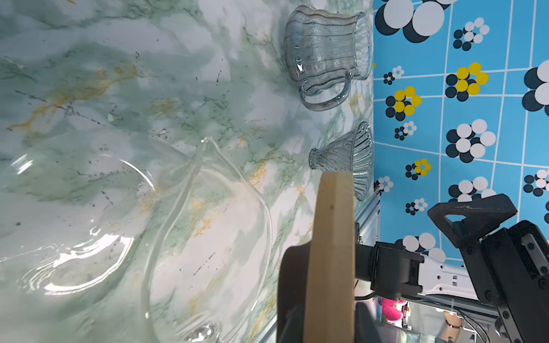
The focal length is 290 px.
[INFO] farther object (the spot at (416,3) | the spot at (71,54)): the spot at (416,3)
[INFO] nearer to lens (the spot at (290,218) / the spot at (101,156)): the spot at (101,156)
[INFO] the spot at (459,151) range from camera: 67 cm
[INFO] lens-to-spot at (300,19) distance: 34 cm
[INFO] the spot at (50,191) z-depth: 19 cm
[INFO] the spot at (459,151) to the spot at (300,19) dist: 58 cm
